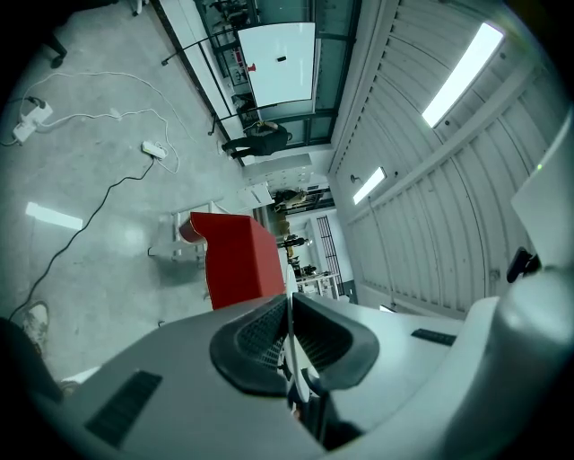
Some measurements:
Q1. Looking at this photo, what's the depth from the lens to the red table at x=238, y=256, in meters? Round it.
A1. That's 0.54 meters.

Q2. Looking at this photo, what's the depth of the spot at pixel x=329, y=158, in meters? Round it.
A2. That's 3.13 meters.

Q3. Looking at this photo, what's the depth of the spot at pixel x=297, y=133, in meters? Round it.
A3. That's 2.59 meters.

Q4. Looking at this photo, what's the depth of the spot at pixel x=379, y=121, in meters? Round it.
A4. That's 1.51 meters.

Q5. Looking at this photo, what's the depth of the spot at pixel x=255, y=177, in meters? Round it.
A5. That's 2.92 meters.

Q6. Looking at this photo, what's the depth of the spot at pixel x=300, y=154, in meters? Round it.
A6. That's 2.89 meters.

